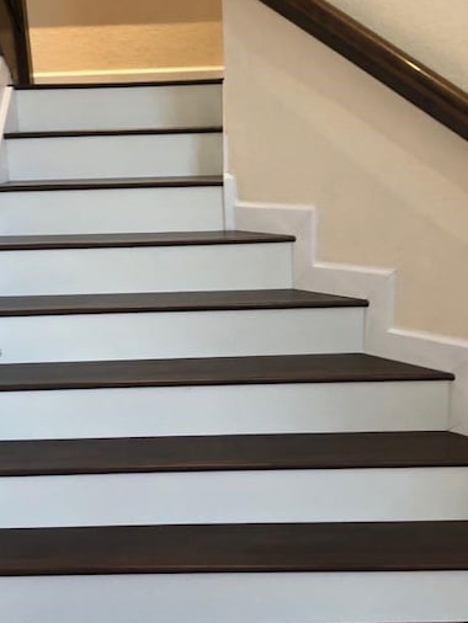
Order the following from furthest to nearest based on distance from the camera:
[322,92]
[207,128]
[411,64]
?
[207,128]
[322,92]
[411,64]

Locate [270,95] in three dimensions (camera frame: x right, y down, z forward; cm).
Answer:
(11, -64, 239)

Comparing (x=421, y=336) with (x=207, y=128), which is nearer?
(x=421, y=336)

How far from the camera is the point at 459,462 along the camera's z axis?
184 cm

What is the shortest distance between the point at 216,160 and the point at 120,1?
4.90 ft

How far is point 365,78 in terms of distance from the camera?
2123 millimetres

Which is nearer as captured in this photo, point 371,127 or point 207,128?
point 371,127

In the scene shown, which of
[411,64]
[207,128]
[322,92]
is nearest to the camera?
[411,64]

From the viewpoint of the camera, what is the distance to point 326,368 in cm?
210

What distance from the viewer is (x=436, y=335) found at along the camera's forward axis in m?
2.08

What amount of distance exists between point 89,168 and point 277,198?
2.48ft

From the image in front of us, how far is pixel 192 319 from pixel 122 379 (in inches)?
11.4

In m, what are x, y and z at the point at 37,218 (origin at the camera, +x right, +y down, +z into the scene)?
(-0.63, -0.30, 2.58)

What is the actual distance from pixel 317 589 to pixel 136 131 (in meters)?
1.72

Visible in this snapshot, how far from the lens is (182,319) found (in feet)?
7.24

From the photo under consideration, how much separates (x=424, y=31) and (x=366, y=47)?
142 mm

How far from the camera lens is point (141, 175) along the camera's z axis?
2.82 metres

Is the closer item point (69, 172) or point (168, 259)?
point (168, 259)

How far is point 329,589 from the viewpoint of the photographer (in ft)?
5.55

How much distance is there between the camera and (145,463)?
1855 millimetres

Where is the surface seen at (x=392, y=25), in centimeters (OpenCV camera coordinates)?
(39, -71, 202)

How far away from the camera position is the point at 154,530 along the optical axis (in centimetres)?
185

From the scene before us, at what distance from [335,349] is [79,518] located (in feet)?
2.80
